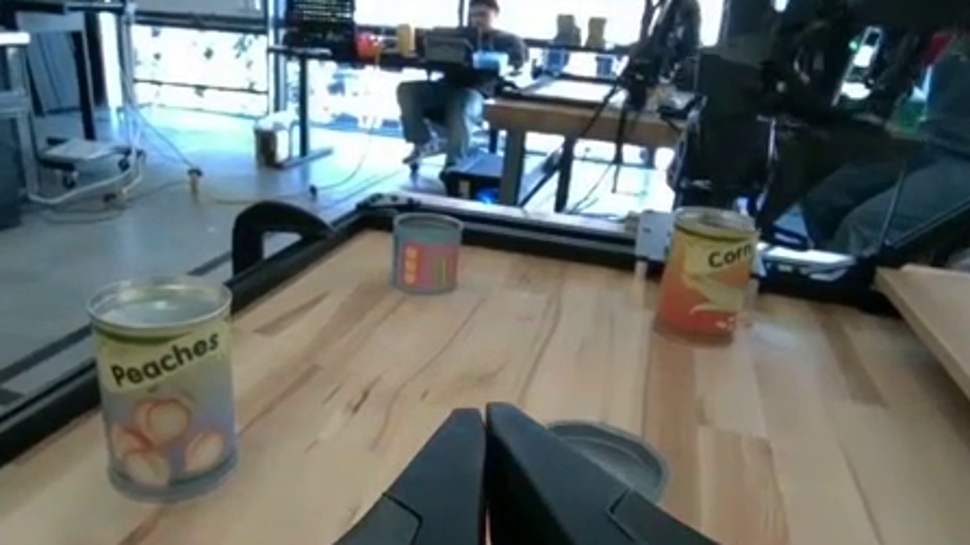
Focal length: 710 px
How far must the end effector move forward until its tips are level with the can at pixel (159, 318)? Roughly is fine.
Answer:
about 0.22 m
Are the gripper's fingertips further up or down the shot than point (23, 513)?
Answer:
up
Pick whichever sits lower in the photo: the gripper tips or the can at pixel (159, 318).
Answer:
the gripper tips
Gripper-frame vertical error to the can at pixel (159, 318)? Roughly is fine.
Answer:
down 0.06 m
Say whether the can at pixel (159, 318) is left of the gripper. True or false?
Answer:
true
